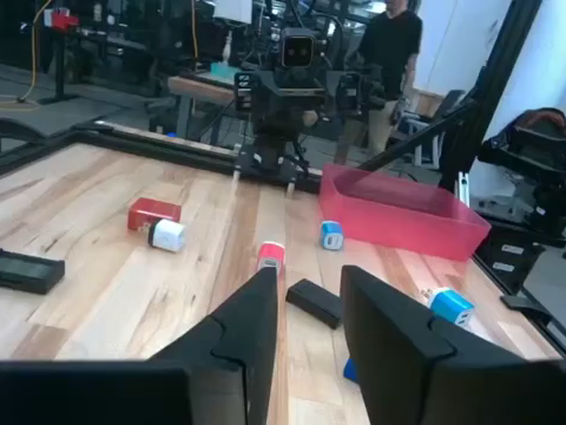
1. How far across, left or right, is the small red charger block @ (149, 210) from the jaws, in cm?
Left 17.0cm
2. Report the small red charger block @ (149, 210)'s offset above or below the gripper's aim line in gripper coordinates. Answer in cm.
Down 9.9cm
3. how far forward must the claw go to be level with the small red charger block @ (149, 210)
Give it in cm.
34.7cm
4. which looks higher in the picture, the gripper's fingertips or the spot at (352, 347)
The gripper's fingertips
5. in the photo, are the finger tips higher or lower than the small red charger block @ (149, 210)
Lower
